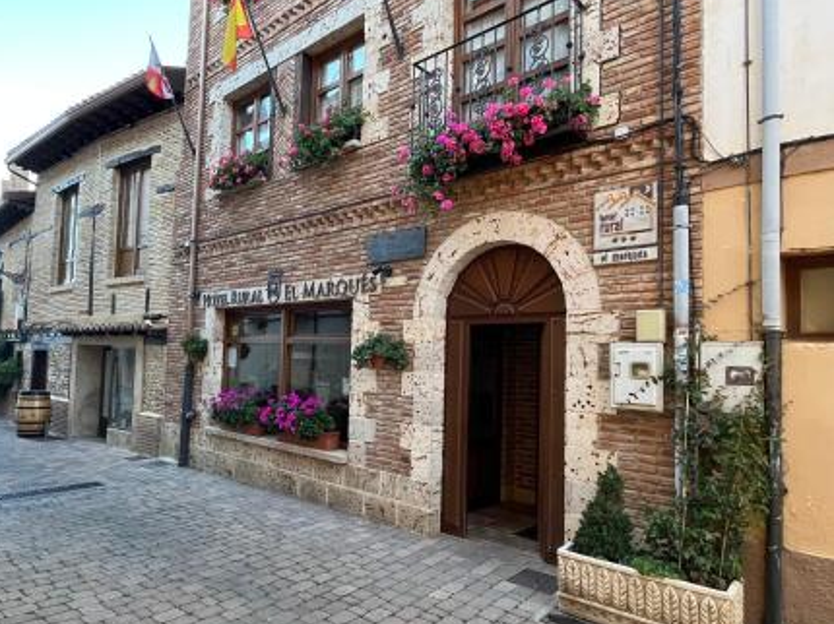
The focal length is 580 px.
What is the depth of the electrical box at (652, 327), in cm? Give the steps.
Opposite edges: (651, 308), (651, 342)
Real span ≈ 23.6 cm
Apparent span = 342 − 308 = 34 px
Depth = focal length × real span / apparent span = 580 × 23.6 / 34 = 402.6 cm
